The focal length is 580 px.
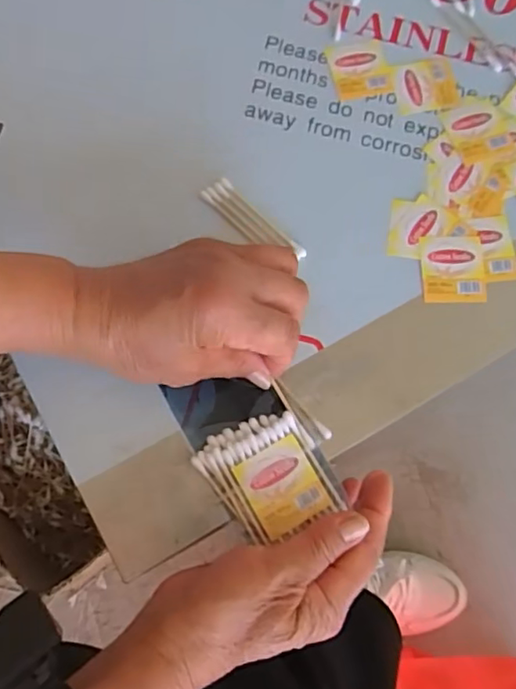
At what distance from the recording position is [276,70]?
1.297 ft

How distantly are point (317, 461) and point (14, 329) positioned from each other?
0.17 metres

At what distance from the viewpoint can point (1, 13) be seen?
435 millimetres

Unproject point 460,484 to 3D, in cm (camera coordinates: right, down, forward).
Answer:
(27.5, 19.0, 79.0)

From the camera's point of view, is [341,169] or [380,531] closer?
[380,531]

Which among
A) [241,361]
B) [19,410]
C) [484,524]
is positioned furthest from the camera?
[484,524]

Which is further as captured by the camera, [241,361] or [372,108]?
[372,108]

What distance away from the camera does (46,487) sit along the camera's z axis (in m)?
0.68

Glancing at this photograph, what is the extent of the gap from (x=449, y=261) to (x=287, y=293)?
0.13 metres

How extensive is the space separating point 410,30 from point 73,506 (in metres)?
0.59

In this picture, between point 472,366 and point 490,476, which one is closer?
point 472,366

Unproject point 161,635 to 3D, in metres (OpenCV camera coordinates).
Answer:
(-0.043, 0.131, 0.258)

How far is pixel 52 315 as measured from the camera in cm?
26.3

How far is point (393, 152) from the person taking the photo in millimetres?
385

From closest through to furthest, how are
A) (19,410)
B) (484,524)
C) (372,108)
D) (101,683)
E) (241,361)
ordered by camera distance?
1. (101,683)
2. (241,361)
3. (372,108)
4. (19,410)
5. (484,524)

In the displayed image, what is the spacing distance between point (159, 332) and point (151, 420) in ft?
0.26

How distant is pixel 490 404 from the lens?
0.82m

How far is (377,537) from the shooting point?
30.7 centimetres

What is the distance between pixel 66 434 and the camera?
1.062 ft

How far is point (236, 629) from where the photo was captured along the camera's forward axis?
26.2 cm

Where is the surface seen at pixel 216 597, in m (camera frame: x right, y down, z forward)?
(-0.019, 0.115, 0.263)

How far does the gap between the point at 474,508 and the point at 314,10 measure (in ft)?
2.09

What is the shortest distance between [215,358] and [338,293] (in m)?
0.10
